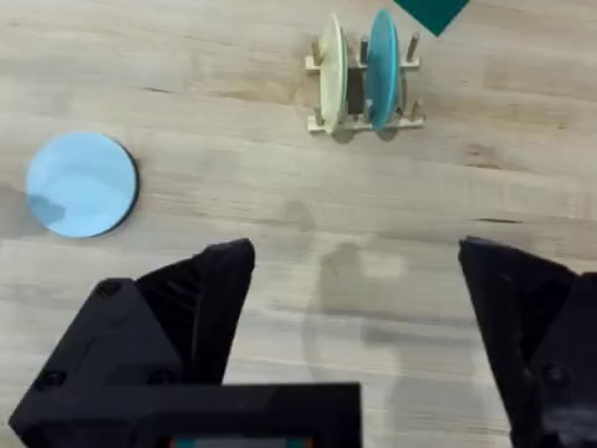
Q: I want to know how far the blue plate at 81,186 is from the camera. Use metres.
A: Roughly 0.491 m
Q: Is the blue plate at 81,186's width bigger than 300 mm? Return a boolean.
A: False
